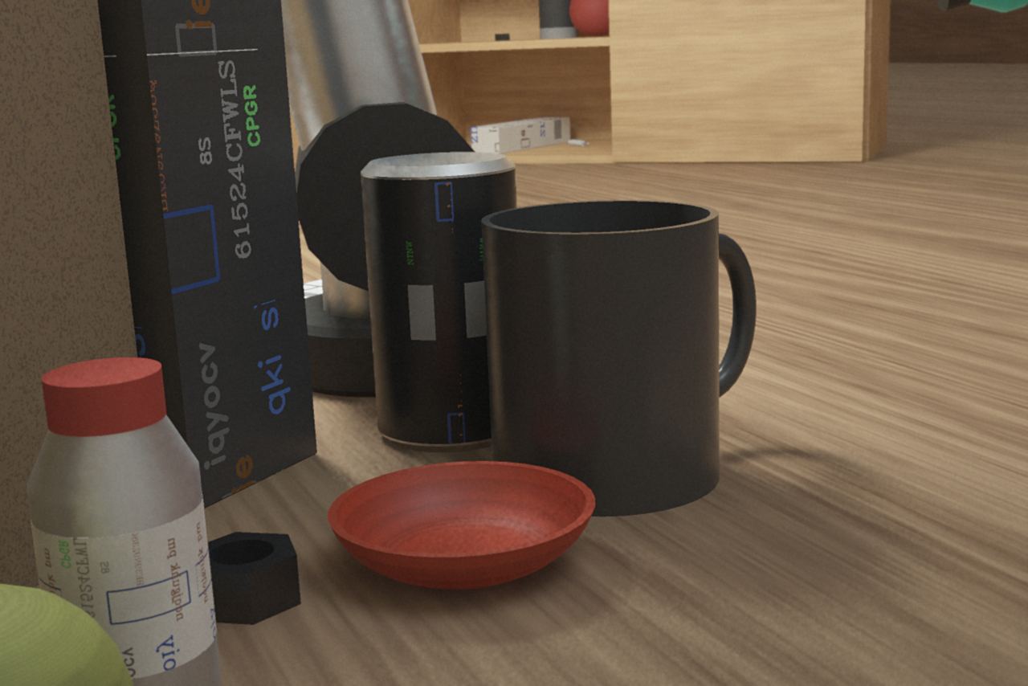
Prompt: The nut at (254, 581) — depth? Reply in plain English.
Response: Its depth is about 39.6 cm.

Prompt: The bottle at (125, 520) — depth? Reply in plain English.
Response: Its depth is about 32.6 cm.

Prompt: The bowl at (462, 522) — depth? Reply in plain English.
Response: Its depth is about 46.1 cm.

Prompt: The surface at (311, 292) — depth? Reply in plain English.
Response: Its depth is about 82.8 cm.

